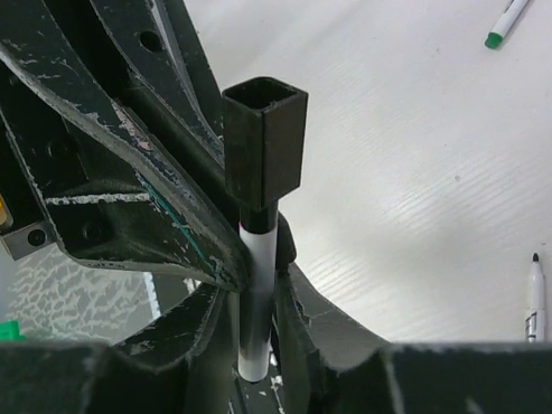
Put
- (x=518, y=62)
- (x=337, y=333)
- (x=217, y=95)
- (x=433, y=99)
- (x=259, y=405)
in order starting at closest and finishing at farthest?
(x=337, y=333)
(x=518, y=62)
(x=433, y=99)
(x=259, y=405)
(x=217, y=95)

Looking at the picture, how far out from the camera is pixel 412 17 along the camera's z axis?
1.189ft

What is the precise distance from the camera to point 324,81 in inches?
15.71

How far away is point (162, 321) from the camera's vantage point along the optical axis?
8.9 centimetres

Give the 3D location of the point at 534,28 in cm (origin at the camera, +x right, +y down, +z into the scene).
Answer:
(17.8, -12.3, 30.7)

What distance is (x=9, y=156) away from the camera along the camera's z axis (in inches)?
5.74

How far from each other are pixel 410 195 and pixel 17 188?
26.4 centimetres

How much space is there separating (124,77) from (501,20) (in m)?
0.289

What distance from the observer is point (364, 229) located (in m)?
0.345

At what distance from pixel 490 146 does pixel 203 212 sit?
0.264 m

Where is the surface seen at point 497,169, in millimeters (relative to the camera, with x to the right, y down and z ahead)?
(150, -25, 300)

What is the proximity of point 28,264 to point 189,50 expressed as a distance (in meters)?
0.387

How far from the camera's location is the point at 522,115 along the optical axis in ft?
0.981

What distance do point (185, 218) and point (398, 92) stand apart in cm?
29.1

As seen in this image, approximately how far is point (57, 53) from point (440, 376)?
0.408 feet

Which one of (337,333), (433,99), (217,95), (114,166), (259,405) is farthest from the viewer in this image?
(217,95)

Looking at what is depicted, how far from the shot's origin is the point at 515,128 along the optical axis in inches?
11.81

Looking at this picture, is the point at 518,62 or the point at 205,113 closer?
the point at 518,62

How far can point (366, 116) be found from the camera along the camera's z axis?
14.41 inches

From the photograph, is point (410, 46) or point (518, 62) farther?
point (410, 46)

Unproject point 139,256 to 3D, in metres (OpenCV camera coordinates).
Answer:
(-0.043, 0.016, 0.135)

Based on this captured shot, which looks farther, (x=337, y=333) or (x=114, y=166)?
(x=114, y=166)

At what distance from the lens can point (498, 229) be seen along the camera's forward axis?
29.1 centimetres
